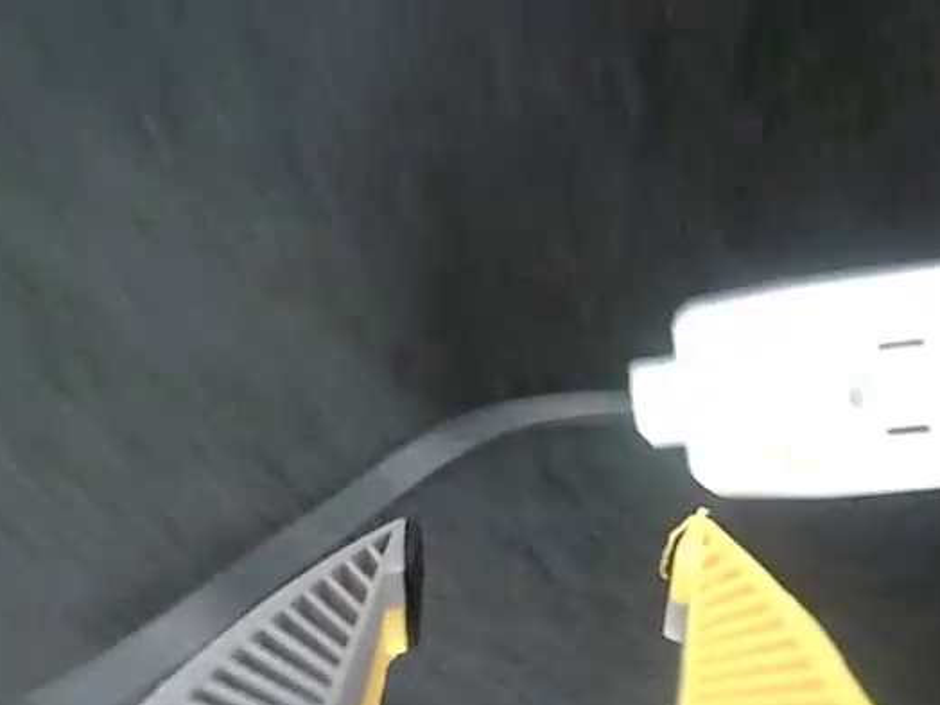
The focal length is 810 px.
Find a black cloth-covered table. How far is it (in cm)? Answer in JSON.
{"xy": [171, 216], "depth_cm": 16.4}
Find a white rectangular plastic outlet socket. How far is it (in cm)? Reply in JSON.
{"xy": [870, 377], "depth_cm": 11.7}
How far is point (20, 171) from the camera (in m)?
0.170
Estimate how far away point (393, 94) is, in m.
0.148
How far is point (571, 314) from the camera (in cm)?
14.7
